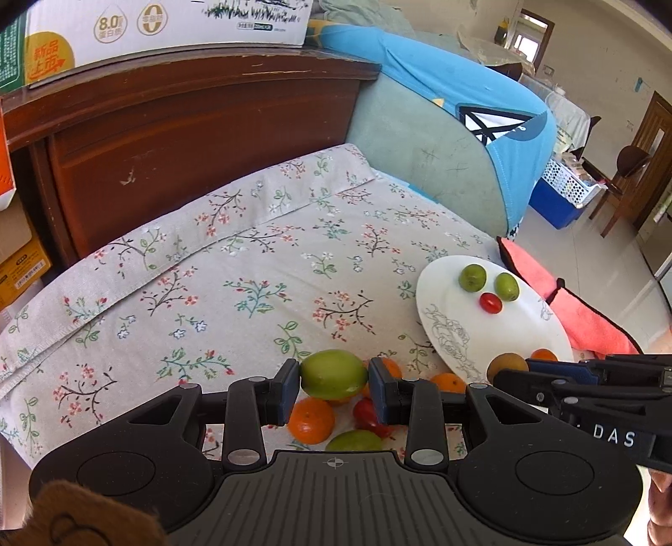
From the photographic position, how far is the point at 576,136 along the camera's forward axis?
64.01 inches

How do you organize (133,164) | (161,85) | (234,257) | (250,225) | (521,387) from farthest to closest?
(250,225), (234,257), (133,164), (161,85), (521,387)

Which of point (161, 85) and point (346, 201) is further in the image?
point (346, 201)

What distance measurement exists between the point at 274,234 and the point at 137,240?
14.3cm

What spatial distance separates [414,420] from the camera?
0.078 meters

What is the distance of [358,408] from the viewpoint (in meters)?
0.201

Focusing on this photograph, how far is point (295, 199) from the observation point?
0.365 m

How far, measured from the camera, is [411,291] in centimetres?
31.3

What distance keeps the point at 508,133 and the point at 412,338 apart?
1.110ft

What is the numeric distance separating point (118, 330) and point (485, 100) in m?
0.516

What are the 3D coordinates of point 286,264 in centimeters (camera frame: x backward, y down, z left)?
(-29.4, -2.4, 4.8)

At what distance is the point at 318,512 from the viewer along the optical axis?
0.046 meters

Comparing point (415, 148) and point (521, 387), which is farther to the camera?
point (415, 148)

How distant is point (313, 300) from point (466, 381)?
0.476ft

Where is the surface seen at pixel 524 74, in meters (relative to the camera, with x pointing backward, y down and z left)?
(-1.576, -1.575, -1.371)

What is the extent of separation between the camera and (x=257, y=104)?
0.286 metres

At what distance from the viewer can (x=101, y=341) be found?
192 millimetres

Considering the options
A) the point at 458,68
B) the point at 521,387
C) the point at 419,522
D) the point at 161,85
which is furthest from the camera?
the point at 458,68

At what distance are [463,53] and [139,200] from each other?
172.0 centimetres

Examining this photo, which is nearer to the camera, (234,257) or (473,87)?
(234,257)

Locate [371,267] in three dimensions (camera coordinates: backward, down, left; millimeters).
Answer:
(-321, -24, -36)

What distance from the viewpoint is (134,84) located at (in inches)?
5.98

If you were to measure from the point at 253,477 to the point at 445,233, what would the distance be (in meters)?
0.424
